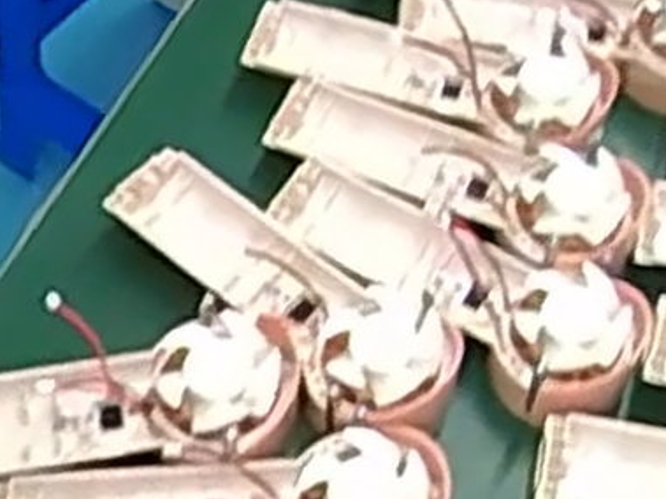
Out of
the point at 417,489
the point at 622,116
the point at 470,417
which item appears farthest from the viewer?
the point at 622,116

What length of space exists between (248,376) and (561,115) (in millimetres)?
202

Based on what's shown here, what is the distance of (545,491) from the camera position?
0.565m

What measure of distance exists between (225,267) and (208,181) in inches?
1.67

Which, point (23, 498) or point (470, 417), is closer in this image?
point (23, 498)

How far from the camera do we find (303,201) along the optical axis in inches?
25.01

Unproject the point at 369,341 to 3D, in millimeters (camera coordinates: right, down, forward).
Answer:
(15, 38, 574)

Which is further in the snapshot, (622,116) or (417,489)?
(622,116)

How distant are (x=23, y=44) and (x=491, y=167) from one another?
92.3 cm

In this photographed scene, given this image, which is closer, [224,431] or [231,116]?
[224,431]

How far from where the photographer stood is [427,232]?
62.5 centimetres

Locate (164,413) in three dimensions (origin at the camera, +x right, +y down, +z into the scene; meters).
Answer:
(-0.068, 0.066, 0.575)

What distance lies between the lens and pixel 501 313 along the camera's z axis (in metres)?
0.605

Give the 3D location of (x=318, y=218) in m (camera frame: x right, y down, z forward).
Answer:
(-0.006, -0.014, 0.641)

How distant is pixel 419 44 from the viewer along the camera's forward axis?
68.2 centimetres

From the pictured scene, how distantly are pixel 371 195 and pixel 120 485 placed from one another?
173 mm

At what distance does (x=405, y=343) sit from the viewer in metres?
0.572

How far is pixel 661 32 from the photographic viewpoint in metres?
0.686

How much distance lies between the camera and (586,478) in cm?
56.5

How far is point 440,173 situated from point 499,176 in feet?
0.091

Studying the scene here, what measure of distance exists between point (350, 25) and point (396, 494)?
25.7cm

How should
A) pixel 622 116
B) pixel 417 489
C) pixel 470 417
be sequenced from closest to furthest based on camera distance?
1. pixel 417 489
2. pixel 470 417
3. pixel 622 116

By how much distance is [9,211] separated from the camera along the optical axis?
165.3cm
